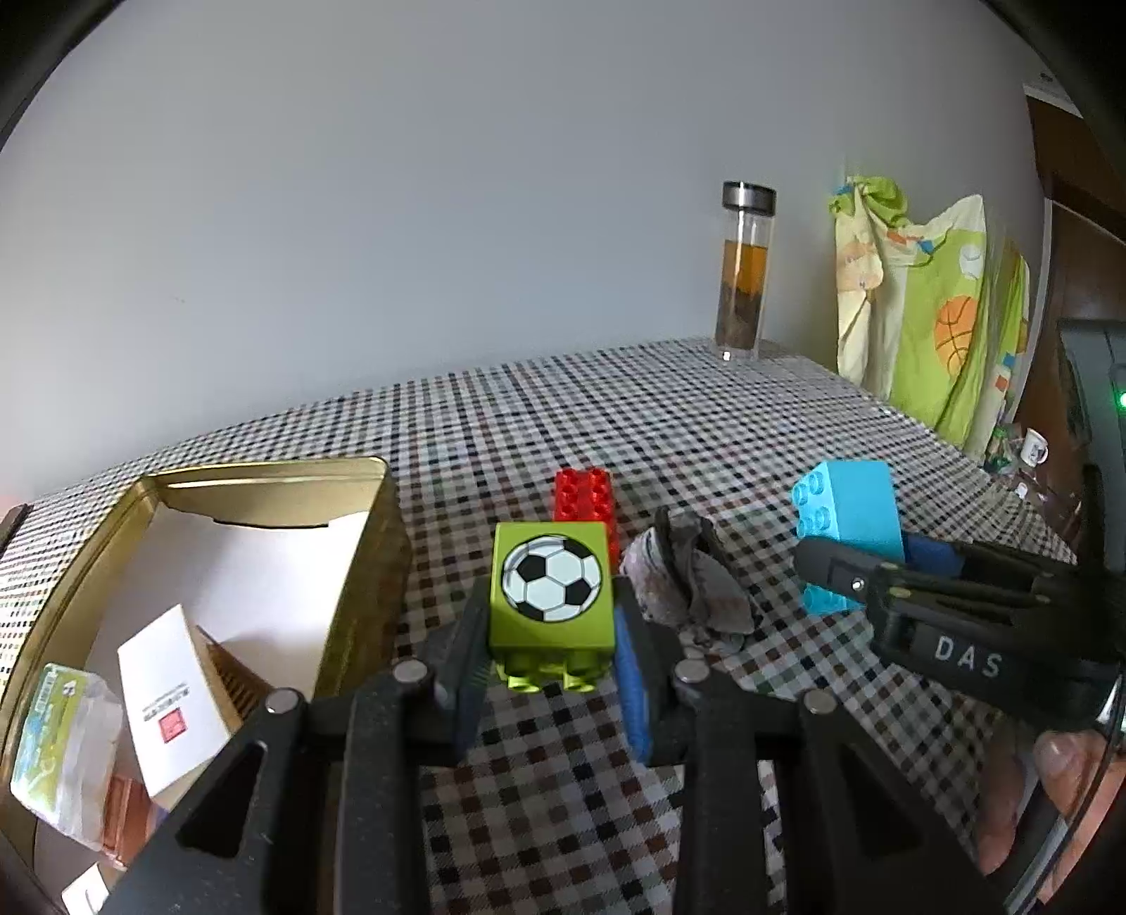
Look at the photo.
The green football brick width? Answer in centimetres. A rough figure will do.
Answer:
Roughly 3 centimeters
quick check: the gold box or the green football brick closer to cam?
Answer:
The green football brick
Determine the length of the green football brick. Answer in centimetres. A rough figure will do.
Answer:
Roughly 4 centimeters
